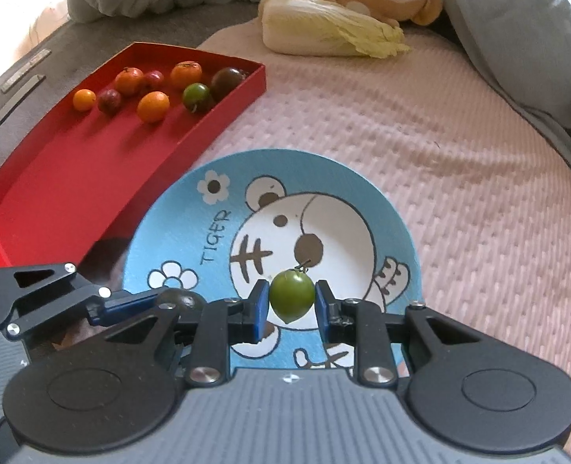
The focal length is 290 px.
Q: Distance of the surface at (406, 254) from the lens?
A: around 19.1 cm
Q: Is the surface at (128, 392) further back in the scene than the surface at (168, 102)? Return a boolean.
A: false
Q: Work out how far the surface at (244, 409) is from the surface at (168, 102).
A: around 30.5 cm
Q: closer one? the surface at (384, 169) / the surface at (244, 409)
A: the surface at (244, 409)
Q: Camera-to-surface at (212, 172) range?
A: around 23.0 cm
